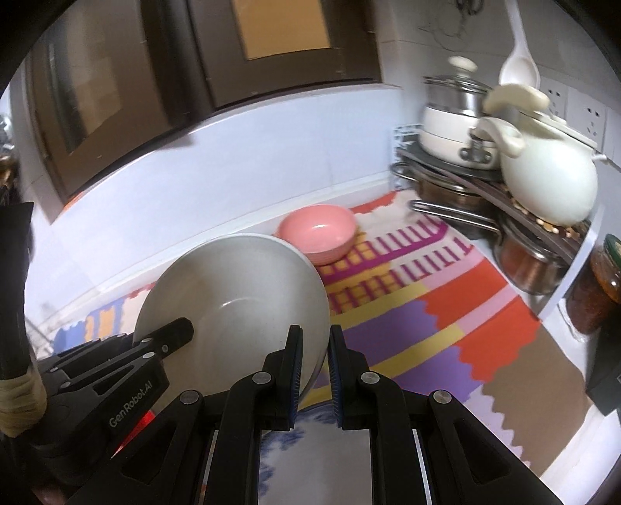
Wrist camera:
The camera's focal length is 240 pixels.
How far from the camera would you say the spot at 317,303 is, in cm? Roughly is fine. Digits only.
13
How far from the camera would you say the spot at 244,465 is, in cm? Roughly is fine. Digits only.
4
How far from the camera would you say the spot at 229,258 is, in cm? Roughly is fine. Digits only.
16
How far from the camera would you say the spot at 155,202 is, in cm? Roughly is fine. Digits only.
34
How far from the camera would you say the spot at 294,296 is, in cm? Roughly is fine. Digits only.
15
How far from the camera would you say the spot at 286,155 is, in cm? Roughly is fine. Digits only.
38
